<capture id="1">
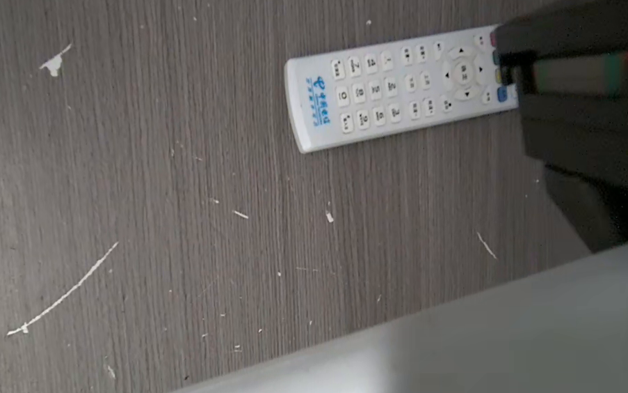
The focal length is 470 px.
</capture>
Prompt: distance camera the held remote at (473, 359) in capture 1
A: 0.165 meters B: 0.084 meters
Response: B

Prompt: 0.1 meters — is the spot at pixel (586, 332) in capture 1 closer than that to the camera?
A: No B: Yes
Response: B

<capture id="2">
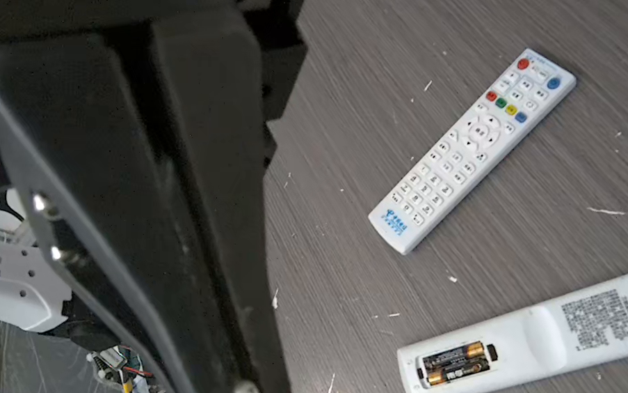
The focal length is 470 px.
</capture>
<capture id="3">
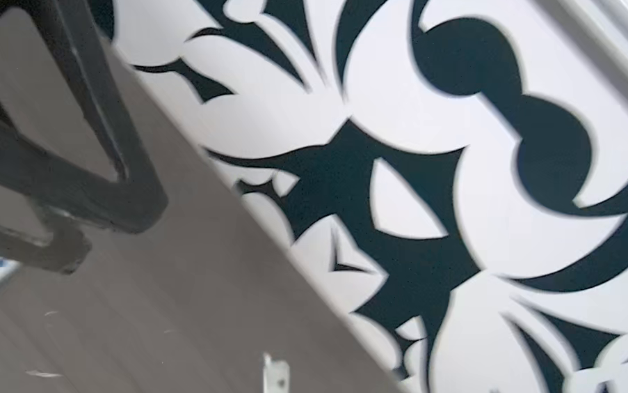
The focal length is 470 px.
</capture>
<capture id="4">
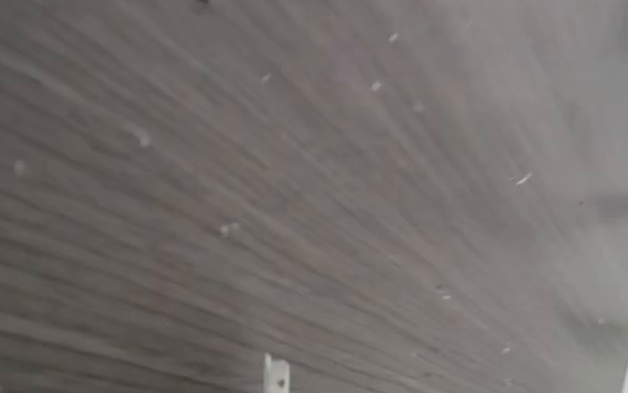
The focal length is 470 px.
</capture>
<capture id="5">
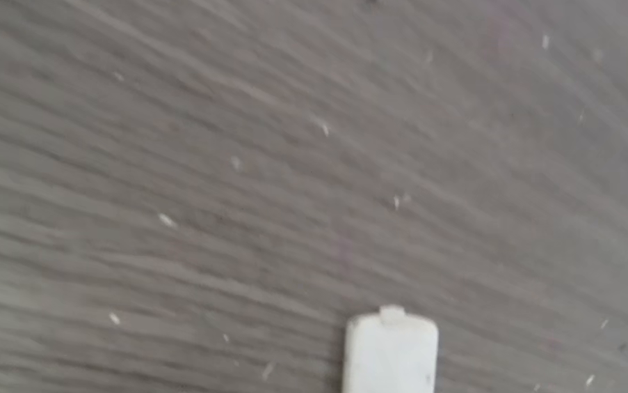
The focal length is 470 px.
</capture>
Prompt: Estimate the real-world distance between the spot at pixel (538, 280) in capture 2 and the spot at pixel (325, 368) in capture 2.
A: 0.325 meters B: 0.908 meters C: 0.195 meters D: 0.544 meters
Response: C

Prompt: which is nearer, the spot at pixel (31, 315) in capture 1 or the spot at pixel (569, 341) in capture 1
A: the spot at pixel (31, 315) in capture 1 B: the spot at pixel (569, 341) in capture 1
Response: B

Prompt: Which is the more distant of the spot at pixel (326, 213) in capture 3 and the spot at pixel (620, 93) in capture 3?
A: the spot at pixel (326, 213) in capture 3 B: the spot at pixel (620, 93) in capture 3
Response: A

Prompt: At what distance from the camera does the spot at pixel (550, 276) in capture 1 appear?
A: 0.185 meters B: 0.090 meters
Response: B

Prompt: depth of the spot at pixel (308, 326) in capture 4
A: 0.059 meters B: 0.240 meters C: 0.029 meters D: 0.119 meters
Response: D

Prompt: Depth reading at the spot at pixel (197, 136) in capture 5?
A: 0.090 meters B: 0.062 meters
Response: A

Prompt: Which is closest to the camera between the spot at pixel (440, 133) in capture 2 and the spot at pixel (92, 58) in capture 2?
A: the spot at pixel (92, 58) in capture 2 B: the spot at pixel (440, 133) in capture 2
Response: A

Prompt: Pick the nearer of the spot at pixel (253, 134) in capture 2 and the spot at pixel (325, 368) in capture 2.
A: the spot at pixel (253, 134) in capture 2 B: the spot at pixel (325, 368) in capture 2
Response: A

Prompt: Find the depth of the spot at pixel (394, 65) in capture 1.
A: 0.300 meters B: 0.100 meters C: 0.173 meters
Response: A

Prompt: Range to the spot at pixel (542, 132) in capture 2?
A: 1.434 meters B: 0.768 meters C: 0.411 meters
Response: C

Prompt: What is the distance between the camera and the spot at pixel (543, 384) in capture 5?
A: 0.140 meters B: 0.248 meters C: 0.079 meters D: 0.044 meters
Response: A

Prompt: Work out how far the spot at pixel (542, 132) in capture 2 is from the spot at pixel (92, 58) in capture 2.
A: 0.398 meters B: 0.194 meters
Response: A

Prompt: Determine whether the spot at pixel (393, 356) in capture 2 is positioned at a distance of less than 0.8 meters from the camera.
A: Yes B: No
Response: A

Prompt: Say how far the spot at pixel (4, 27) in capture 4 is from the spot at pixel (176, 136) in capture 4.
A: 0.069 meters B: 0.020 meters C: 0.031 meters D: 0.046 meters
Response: C

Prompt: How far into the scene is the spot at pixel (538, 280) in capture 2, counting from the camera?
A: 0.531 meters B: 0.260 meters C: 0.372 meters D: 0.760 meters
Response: C

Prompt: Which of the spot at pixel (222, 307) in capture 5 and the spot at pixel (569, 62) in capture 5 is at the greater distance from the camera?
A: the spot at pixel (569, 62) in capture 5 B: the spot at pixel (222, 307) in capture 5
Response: A

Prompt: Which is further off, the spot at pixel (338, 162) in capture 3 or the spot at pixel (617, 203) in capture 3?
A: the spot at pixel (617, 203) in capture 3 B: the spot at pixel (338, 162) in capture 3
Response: B

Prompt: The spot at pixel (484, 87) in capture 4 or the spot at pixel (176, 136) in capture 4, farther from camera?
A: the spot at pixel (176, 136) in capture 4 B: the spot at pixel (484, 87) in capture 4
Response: B

